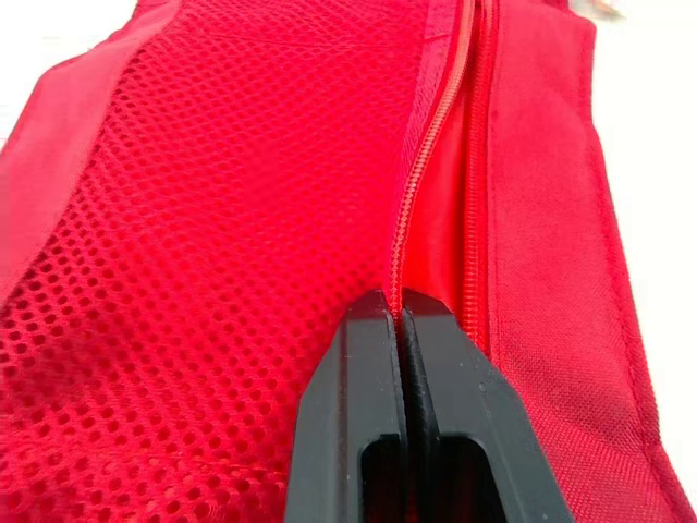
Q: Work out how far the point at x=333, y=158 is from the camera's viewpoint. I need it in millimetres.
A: Roughly 121 mm from the viewpoint.
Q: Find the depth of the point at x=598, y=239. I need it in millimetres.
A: It's about 110 mm away.
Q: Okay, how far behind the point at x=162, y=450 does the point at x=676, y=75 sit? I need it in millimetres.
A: The point at x=676, y=75 sits 59 mm further back.
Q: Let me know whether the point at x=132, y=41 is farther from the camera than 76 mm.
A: yep
